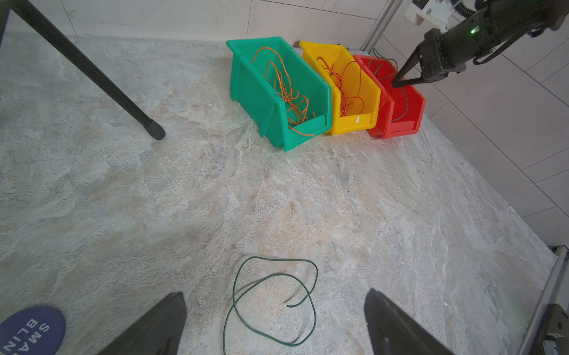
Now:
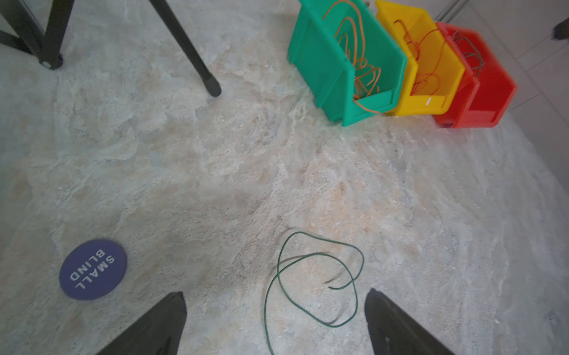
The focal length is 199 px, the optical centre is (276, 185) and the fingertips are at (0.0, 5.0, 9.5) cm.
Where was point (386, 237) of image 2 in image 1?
[338, 245]
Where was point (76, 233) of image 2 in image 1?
[3, 305]
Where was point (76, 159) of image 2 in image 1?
[3, 224]
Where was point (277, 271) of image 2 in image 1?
[233, 301]
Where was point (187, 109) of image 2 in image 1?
[130, 156]
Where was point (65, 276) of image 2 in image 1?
out of view
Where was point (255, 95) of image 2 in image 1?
[201, 132]
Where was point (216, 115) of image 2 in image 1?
[161, 157]
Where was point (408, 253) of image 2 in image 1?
[360, 257]
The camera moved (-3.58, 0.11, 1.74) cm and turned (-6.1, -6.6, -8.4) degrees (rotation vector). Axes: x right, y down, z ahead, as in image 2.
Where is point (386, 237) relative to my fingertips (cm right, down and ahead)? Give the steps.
In image 1: (338, 245)
Lens distortion: small
With the camera's turn undone = (338, 245) rotated by (6.1, 6.6, 8.4) degrees = (354, 235)
Disparity in x = 354 - 386 = -32 px
Pixels from centre = 354 - 276 = 78 px
Depth = (focal length × move right - pixels from centre × move ahead) / disparity = (199 × (-3.58) - 78 × 1.74) / (-32) = (-712.42 - 135.72) / (-32) = -848.14 / (-32) = 26.5 cm
Right of the camera ≈ 14.7 cm
Down from the camera ≈ 6.4 cm
Offset = (right, down, depth) - fingertips = (14.7, 6.4, 26.5) - (0.0, 5.0, 9.5) = (14.7, 1.4, 17.0) cm
Would closing now pinch that exact spot? no
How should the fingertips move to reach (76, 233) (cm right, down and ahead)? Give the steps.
In image 1: (3, 305)
Lens distortion: small, but non-square pixels can throw off triangulation
Depth by eye ≈ 18.0 cm
Right of the camera ≈ -18.2 cm
Down from the camera ≈ 4.0 cm
Offset = (right, down, depth) - fingertips = (-18.2, 4.0, 18.0) - (0.0, 5.0, 9.5) = (-18.2, -1.0, 8.5) cm
Would closing now pinch that exact spot? no
